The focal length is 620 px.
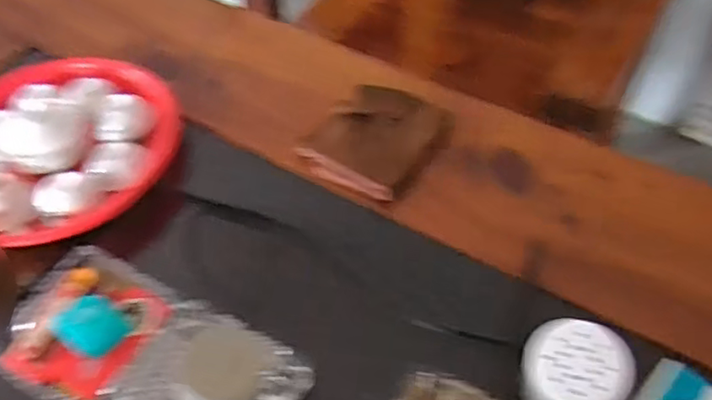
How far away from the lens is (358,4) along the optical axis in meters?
1.381

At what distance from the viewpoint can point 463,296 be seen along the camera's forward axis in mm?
548

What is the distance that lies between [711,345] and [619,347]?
0.713 ft

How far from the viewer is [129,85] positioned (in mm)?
668

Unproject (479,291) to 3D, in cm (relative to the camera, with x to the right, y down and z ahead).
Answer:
(10.9, 8.1, 54.4)

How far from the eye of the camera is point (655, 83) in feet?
5.205

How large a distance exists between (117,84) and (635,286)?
59.2 centimetres

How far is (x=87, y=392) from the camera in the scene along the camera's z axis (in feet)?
1.559

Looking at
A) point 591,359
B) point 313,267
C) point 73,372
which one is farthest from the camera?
point 313,267

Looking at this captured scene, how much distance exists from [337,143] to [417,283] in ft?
0.560

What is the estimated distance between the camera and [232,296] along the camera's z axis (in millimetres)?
551

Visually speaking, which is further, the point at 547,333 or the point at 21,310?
the point at 21,310

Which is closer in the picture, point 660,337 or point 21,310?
point 21,310

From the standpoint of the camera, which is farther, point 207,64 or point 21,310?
point 207,64

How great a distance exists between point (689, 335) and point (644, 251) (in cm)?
8.6

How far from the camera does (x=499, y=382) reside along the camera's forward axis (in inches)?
20.18

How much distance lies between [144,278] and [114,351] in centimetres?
7.7

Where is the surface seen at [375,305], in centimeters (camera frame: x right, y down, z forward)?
(1.8, 9.6, 56.2)

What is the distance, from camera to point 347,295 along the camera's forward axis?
22.27 inches

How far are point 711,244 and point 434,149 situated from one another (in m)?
0.275

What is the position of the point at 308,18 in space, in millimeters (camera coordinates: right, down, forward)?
(-105, -398, 1359)

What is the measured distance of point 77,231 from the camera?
608mm

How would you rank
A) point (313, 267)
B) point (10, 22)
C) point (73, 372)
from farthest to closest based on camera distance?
point (10, 22) → point (313, 267) → point (73, 372)
